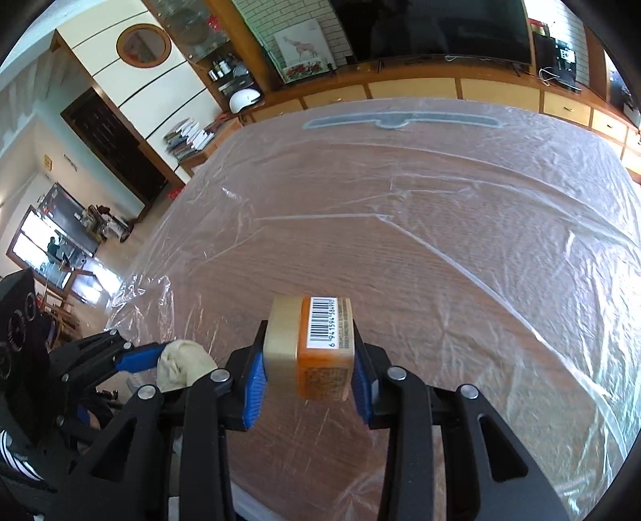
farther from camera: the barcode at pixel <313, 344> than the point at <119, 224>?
no

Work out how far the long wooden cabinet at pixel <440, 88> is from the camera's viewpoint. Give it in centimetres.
98.0

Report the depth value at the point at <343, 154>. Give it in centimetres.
23.8

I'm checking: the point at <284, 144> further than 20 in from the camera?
no

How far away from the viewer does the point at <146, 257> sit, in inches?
12.2

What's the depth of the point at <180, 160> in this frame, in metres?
1.585

